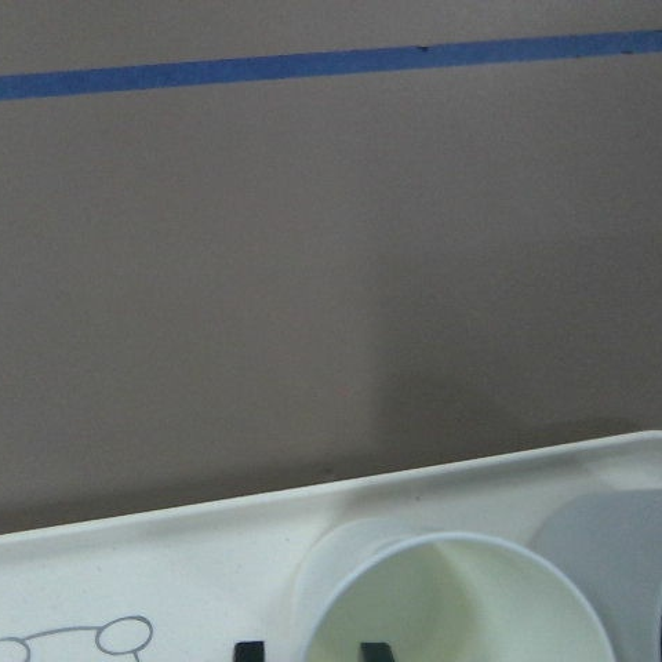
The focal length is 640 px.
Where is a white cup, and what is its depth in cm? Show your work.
Pixel: (447, 596)
Edge pixels: (295, 590), (577, 590)
Size in the image = 577 - 295 = 282 px
True size: about 9.3 cm
Depth = focal length * true size / size in the image = 640 * 9.3 / 282 = 21.1 cm
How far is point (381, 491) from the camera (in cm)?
23.2
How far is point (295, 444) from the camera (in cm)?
23.7
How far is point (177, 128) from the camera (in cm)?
24.8
